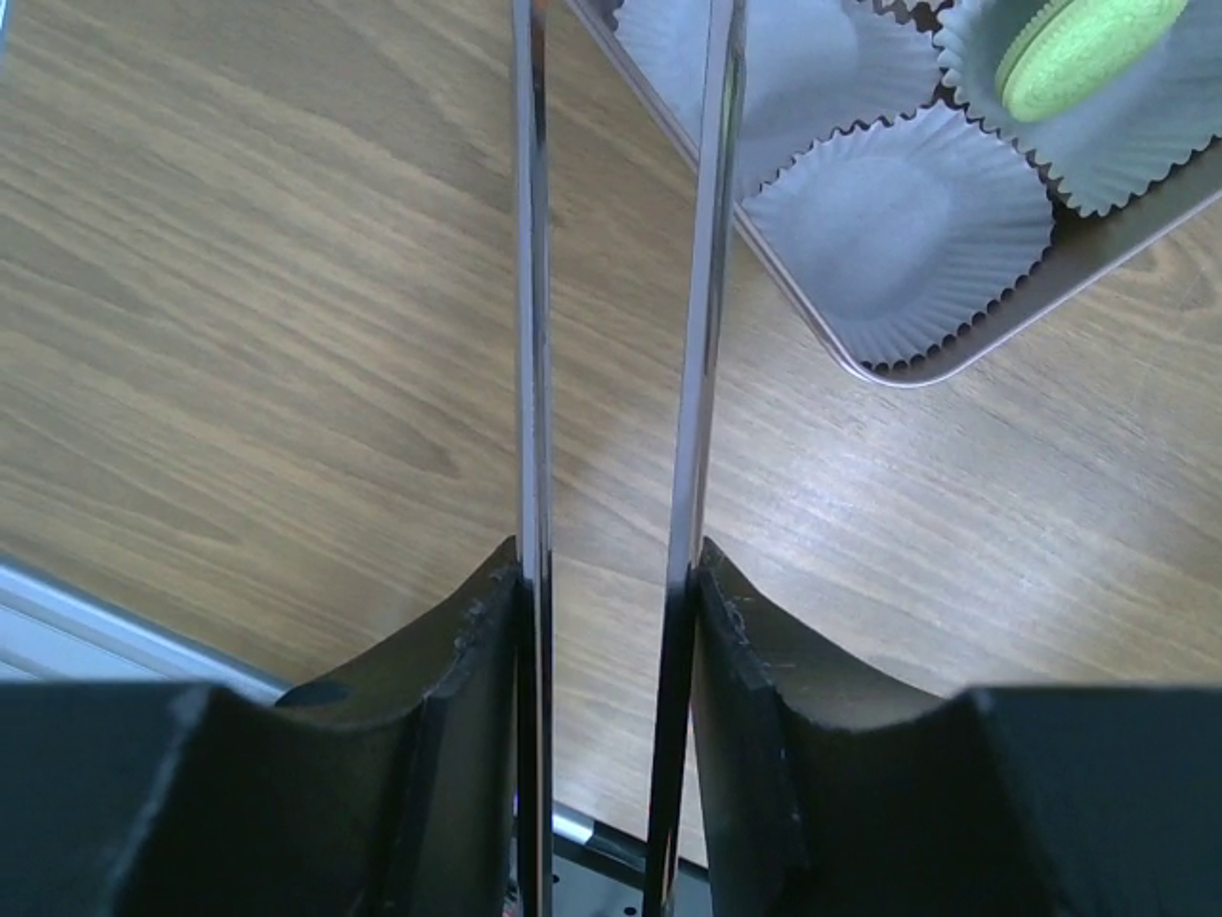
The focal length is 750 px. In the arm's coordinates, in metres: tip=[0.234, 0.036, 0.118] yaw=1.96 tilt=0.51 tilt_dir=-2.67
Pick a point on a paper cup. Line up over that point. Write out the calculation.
Paper cup: pixel (909, 220)
Spot straight below the gripper: (627, 399)
Gap right in the image ≈ 0.084 m
Gap up in the image ≈ 0.057 m
Image right, in the arm's axes = (cos(yaw), sin(yaw)) = (cos(1.96), sin(1.96)) = (-0.379, 0.925)
Image up, in the arm's axes = (-sin(yaw), cos(yaw)) = (-0.925, -0.379)
Move = gap right × image right + gap up × image up = 0.084 × (-0.379, 0.925) + 0.057 × (-0.925, -0.379) = (-0.085, 0.056) m
New position = tip + move = (0.234, 0.036) + (-0.085, 0.056) = (0.149, 0.092) m
Distance to move = √((-0.085)² + 0.056²) = 0.102 m
Lined up already (within 0.02 m)? 0.102 ≥ 0.02, so no
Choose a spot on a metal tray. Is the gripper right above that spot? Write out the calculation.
Metal tray: pixel (1089, 243)
Spot straight below the gripper: (627, 399)
Gap right in the image ≈ 0.119 m
Gap up in the image ≈ 0.054 m
Image right, in the arm's axes = (cos(yaw), sin(yaw)) = (cos(1.96), sin(1.96)) = (-0.379, 0.925)
Image up, in the arm's axes = (-sin(yaw), cos(yaw)) = (-0.925, -0.379)
Move = gap right × image right + gap up × image up = 0.119 × (-0.379, 0.925) + 0.054 × (-0.925, -0.379) = (-0.095, 0.090) m
New position = tip + move = (0.234, 0.036) + (-0.095, 0.090) = (0.139, 0.126) m
Distance to move = √((-0.095)² + 0.090²) = 0.131 m
Lined up (within 0.02 m)? 0.131 ≥ 0.02, so no
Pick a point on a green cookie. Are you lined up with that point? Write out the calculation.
Green cookie: pixel (1075, 46)
Spot straight below the gripper: (627, 399)
Gap right in the image ≈ 0.110 m
Gap up in the image ≈ 0.099 m
Image right, in the arm's axes = (cos(yaw), sin(yaw)) = (cos(1.96), sin(1.96)) = (-0.379, 0.925)
Image up, in the arm's axes = (-sin(yaw), cos(yaw)) = (-0.925, -0.379)
Move = gap right × image right + gap up × image up = 0.110 × (-0.379, 0.925) + 0.099 × (-0.925, -0.379) = (-0.133, 0.064) m
New position = tip + move = (0.234, 0.036) + (-0.133, 0.064) = (0.101, 0.100) m
Distance to move = √((-0.133)² + 0.064²) = 0.148 m
Lined up (within 0.02 m)? 0.148 ≥ 0.02, so no
